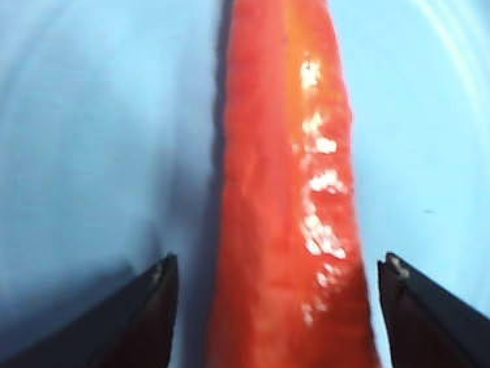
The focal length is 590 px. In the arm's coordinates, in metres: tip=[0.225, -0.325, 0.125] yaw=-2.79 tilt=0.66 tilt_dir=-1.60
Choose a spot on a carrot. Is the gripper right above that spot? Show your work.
Carrot: pixel (291, 168)
Spot straight below the gripper: (280, 274)
Error right in the picture ≈ -0.002 m
Error up in the picture ≈ 0.021 m
Picture right, in the arm's axes = (cos(yaw), sin(yaw)) = (cos(-2.79), sin(-2.79)) = (-0.939, -0.344)
Picture up, in the arm's axes = (-sin(yaw), cos(yaw)) = (0.344, -0.939)
Move = error right · picture right + error up · picture up = -0.002 · (-0.939, -0.344) + 0.021 · (0.344, -0.939) = (0.009, -0.019) m
Target = tip + move = (0.225, -0.325) + (0.009, -0.019) = (0.234, -0.344) m
Distance to move = √(0.009² + (-0.019)²) = 0.021 m
Lined up (within 0.02 m)? 0.021 ≥ 0.02, so no
